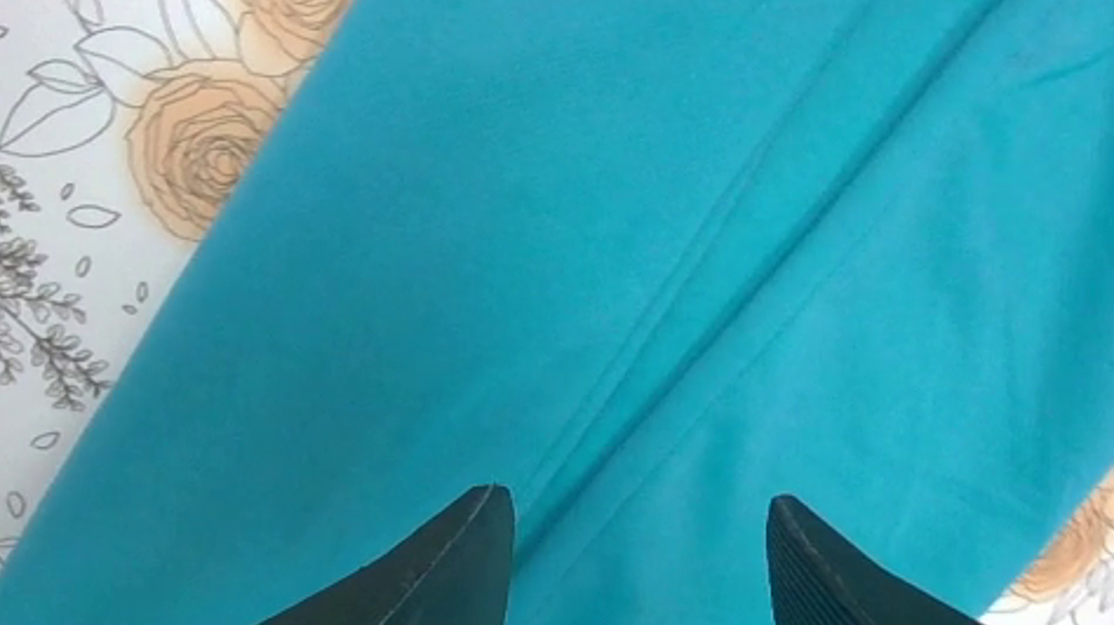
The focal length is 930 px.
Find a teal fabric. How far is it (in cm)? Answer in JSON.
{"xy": [717, 167], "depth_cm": 21.3}
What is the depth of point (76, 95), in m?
0.189
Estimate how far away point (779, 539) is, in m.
0.130
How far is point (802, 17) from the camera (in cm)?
20.5
